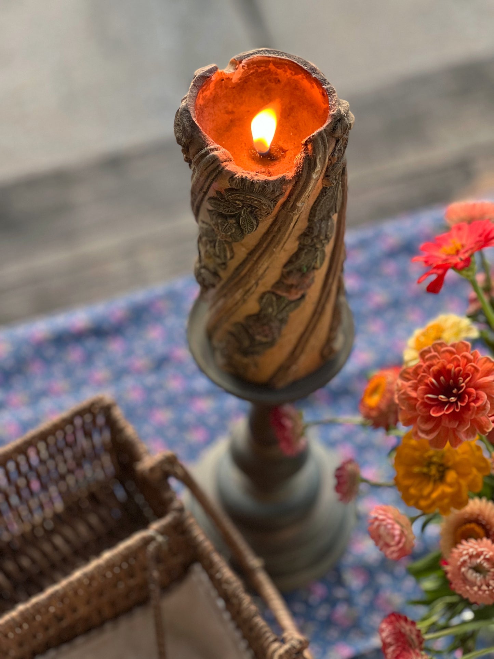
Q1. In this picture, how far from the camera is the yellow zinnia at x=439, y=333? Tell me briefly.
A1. Estimated at 61.0 centimetres.

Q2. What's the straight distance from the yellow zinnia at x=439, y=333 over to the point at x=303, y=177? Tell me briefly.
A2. About 11.6 centimetres apart.

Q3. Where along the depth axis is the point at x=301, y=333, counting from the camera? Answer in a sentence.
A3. The point at x=301, y=333 sits about 65.5 centimetres away.

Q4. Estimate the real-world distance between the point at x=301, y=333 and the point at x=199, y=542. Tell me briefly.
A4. Around 15.4 centimetres.

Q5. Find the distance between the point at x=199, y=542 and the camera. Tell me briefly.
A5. Estimated at 71.6 centimetres.

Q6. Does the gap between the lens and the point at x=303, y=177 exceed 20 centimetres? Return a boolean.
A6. true

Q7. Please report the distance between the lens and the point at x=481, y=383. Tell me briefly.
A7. Estimated at 54.4 centimetres.

